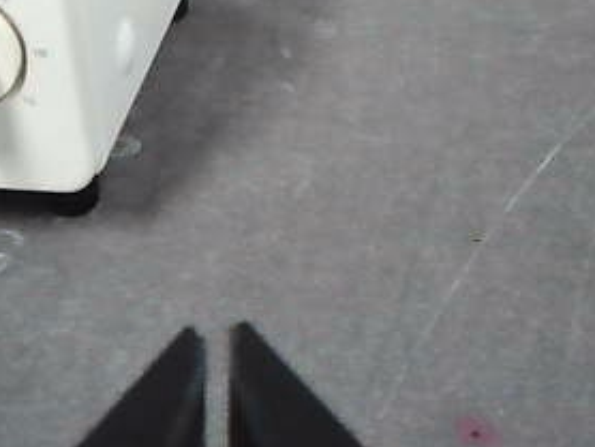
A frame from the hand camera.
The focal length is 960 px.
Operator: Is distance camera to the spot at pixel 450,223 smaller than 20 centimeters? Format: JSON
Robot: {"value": false}
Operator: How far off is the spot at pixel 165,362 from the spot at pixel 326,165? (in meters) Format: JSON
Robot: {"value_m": 0.248}
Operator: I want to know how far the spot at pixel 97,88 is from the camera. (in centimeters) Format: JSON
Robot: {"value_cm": 28.9}
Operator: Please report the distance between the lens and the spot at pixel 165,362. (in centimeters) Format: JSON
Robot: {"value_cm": 10.8}
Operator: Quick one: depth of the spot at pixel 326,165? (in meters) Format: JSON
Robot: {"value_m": 0.352}
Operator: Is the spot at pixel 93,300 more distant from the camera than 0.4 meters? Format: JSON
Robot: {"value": false}
